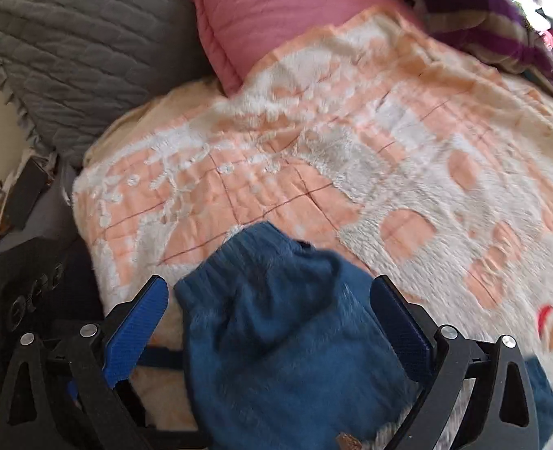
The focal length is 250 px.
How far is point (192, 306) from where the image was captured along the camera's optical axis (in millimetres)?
152

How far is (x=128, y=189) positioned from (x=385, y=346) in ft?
0.985

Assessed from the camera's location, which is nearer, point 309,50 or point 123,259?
point 123,259

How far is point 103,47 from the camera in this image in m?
0.276

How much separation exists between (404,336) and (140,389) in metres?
0.225

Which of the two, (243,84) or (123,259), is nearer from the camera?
(123,259)

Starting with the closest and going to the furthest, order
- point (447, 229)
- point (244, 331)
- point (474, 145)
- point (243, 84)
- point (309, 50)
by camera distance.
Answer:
point (244, 331) < point (447, 229) < point (474, 145) < point (309, 50) < point (243, 84)

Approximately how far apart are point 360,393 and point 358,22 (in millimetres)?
489

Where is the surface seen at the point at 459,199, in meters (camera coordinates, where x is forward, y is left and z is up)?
(0.213, -0.195, 0.024)

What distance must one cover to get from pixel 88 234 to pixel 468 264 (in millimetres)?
398

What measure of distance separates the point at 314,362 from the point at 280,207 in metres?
0.144

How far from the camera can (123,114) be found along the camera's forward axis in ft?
1.235

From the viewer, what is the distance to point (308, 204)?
236mm

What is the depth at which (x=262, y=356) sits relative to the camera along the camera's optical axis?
0.134m

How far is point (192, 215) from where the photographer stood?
237 millimetres

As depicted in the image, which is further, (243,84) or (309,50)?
(243,84)

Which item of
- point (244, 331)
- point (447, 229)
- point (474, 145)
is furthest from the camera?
point (474, 145)

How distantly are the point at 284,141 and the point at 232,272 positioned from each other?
0.618 ft

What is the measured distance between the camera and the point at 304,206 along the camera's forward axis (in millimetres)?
235

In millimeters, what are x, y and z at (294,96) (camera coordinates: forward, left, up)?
(315, -26, 176)

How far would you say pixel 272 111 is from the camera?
30.7 cm

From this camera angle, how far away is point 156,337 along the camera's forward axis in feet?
0.578

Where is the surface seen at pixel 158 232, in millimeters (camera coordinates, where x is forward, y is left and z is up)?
(233, 119, -9)
